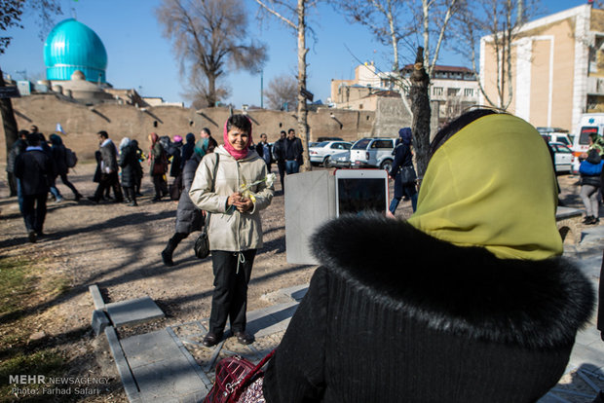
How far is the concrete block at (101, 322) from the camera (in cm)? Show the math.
Edges: (97, 309), (97, 335)
True size: about 25.1 cm
Size in the image = 335 - 309 = 26 px
Focal length: about 420 px
Distance from the camera = focal length * true size / size in the image = 420 * 25.1 / 26 = 405.5 cm
